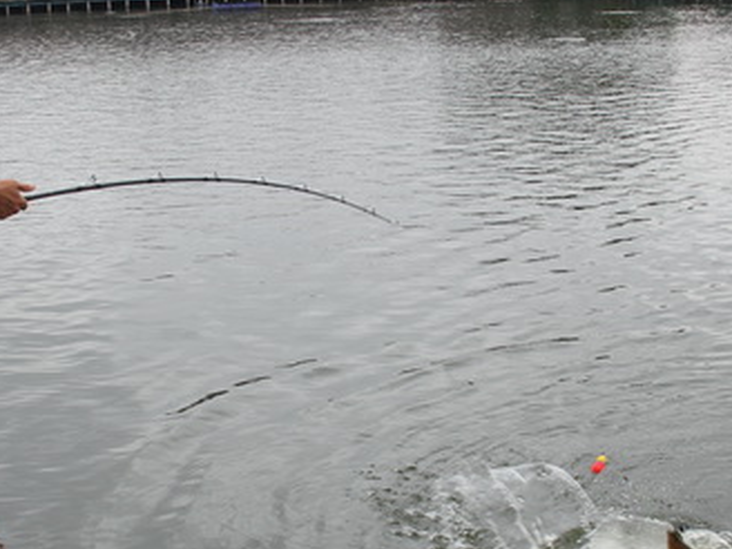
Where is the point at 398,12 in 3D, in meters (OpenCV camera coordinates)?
(1.51, -12.21, 64.76)

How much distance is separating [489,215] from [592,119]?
8568mm

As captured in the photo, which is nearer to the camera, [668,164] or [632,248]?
[632,248]

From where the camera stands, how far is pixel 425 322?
10.3 metres

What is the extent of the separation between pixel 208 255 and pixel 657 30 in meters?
35.5

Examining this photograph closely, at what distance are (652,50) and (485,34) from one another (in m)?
9.44

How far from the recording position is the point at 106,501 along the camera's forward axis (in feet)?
23.1

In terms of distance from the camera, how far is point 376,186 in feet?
53.7

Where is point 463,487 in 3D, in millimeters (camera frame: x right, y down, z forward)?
(509, 1118, 7101)

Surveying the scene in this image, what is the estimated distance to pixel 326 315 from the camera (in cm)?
1053

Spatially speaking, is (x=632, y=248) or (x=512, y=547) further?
(x=632, y=248)

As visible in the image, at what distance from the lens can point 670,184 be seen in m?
16.0

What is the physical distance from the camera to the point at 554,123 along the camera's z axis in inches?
859

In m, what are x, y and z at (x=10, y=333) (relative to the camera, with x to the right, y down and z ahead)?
(-2.69, 0.45, 10.30)

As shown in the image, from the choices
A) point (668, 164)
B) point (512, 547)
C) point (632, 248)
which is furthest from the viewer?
point (668, 164)

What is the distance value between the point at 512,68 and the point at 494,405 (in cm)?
2478

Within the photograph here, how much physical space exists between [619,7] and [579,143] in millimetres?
44695

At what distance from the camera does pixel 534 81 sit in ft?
95.3

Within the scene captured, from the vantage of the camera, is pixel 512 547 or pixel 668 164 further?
pixel 668 164

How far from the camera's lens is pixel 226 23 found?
5959 cm

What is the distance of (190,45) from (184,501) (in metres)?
38.7

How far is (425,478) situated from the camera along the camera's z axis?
723 centimetres

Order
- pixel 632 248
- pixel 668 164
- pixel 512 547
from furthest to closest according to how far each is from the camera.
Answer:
pixel 668 164
pixel 632 248
pixel 512 547
